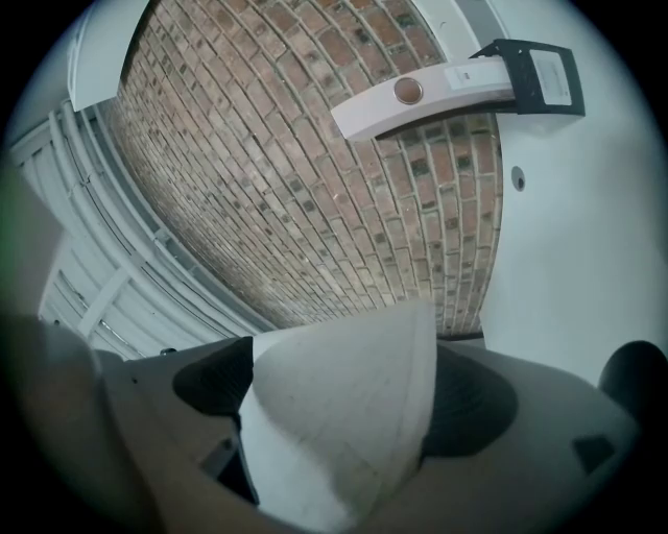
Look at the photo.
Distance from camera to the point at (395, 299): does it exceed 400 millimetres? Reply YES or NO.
YES
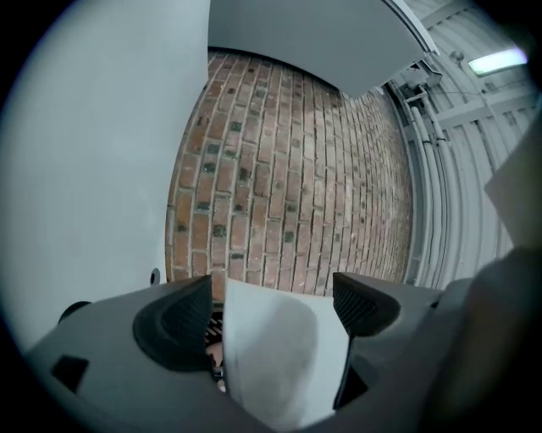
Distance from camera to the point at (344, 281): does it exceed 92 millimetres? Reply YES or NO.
NO
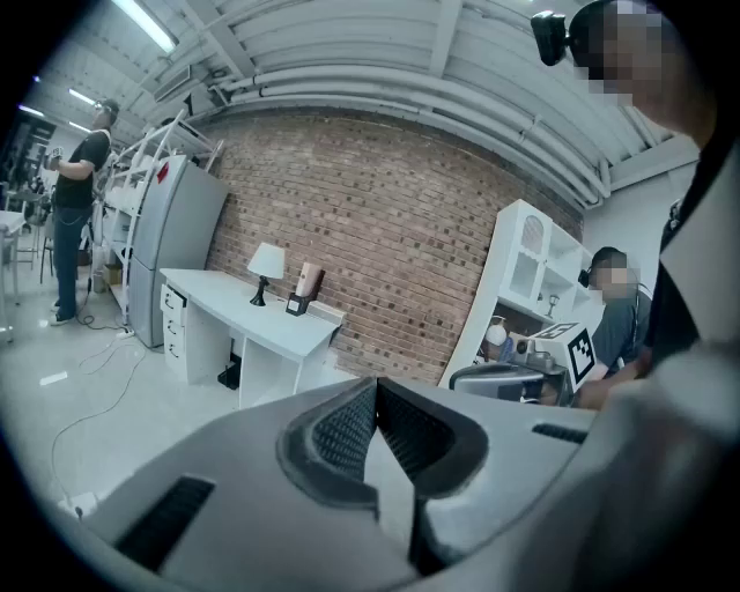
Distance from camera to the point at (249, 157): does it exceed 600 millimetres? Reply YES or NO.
YES
